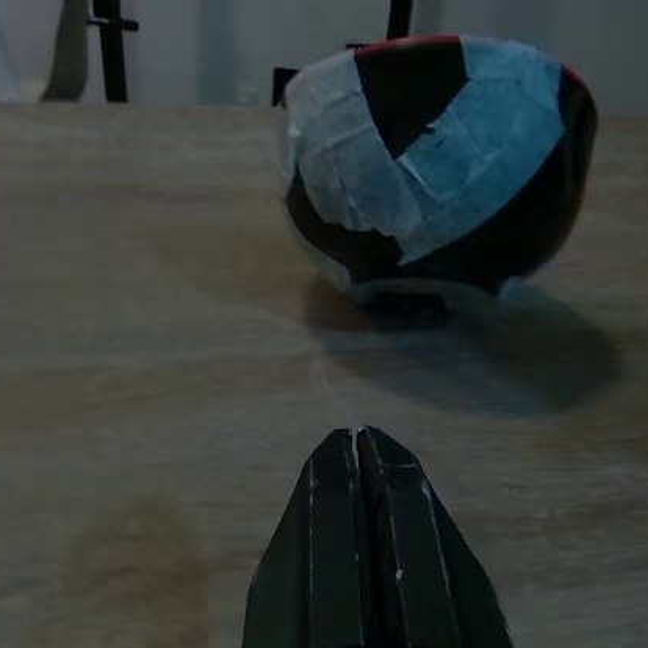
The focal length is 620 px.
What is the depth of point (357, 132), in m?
0.18
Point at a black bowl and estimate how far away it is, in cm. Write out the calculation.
Position in the image: (435, 157)
Opposite edges: (433, 36), (448, 284)
Span in pixels = √((448 − 433)² + (284 − 36)²) = 248 px
True span ≈ 7.3 cm
Depth = focal length × true span ÷ span in pixels = 620 × 7.3 ÷ 248 = 18.2 cm
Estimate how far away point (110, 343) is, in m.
0.19
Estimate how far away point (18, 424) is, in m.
0.16
